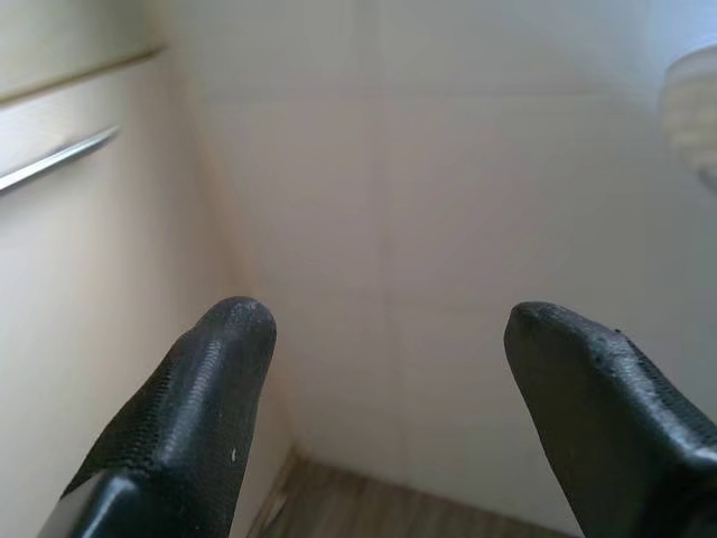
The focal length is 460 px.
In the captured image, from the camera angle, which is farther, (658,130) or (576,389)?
(658,130)

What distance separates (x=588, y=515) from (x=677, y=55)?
34.0 cm

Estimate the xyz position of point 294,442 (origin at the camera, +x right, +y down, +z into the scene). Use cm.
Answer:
(-12.7, 32.4, 85.6)

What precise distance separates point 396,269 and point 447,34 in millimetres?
246

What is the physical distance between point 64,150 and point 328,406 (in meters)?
0.529

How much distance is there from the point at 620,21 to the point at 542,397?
314 mm

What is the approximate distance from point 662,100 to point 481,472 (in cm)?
63.6

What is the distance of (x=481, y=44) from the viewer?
335 mm

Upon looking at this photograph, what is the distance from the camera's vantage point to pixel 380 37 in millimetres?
354

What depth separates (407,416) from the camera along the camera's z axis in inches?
28.32

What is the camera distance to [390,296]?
1.768 feet

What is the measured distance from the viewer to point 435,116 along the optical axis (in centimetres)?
38.2

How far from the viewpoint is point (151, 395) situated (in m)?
0.064

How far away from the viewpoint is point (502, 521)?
78.3 centimetres

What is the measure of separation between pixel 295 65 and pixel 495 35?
0.544 feet

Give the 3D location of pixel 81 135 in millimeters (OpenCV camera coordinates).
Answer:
(-256, -123, 414)

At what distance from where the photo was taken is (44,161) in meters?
0.383

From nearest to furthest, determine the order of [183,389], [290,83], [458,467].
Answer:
[183,389]
[290,83]
[458,467]

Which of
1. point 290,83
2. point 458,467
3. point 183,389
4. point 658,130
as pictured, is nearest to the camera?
point 183,389

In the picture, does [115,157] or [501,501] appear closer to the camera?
[115,157]

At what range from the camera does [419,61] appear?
35.7cm

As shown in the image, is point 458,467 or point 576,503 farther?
point 458,467

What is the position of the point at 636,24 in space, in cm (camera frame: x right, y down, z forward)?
(18.0, -16.1, 29.7)
